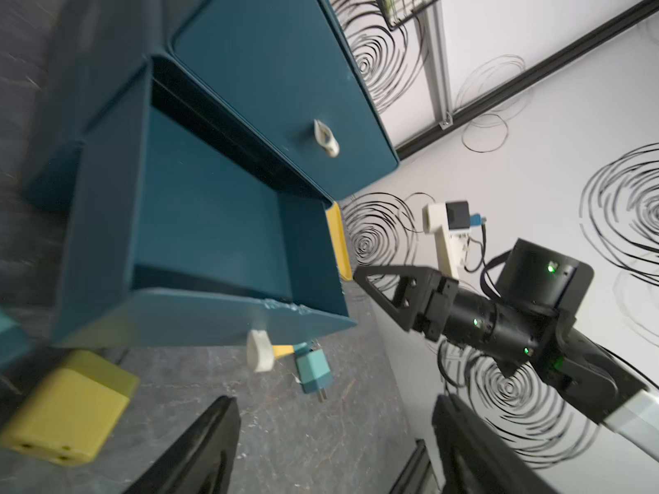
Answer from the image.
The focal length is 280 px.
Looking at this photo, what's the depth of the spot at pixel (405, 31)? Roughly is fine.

60 cm.

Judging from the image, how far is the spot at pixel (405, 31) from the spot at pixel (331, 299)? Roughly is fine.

62 cm.

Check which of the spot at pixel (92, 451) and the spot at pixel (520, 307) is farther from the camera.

The spot at pixel (520, 307).

